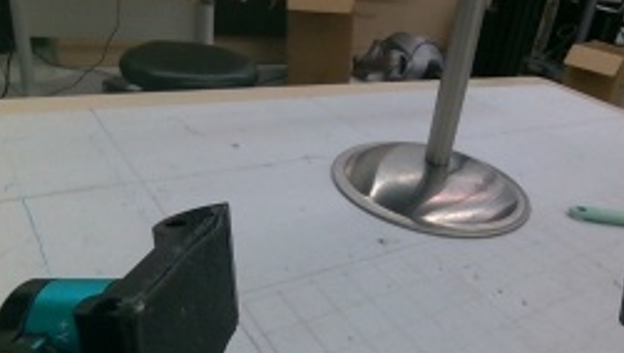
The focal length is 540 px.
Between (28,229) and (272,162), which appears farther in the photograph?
(272,162)

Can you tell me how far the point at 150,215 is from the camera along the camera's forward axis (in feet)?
1.071

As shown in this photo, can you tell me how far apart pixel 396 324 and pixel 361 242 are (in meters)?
0.072

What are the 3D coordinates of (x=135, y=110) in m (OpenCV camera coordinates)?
(-0.143, -0.053, 0.468)

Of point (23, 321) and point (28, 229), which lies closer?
point (23, 321)

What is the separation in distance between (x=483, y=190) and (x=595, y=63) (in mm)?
2739

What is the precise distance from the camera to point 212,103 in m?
0.507

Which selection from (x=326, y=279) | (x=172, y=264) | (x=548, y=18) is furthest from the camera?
(x=548, y=18)

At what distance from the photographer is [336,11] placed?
2253 mm

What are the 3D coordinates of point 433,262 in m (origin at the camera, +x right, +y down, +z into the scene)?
(0.072, 0.051, 0.310)

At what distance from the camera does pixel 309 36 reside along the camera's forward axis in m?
2.334

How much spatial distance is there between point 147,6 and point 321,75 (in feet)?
2.445

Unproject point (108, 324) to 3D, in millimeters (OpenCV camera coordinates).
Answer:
(-23, 17, 65)

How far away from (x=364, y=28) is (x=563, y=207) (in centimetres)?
268.2

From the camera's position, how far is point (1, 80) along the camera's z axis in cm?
209.5

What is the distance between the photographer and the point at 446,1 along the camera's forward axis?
3.123 meters

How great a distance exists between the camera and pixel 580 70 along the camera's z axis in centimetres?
277.5

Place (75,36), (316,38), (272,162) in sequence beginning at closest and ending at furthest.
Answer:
(272,162)
(75,36)
(316,38)

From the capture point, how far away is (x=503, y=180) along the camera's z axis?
41.2 centimetres

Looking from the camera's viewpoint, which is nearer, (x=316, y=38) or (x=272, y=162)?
(x=272, y=162)

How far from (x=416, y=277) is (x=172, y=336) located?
23.7 cm

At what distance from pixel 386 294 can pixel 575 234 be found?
0.166 metres

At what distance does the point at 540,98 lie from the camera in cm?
67.0
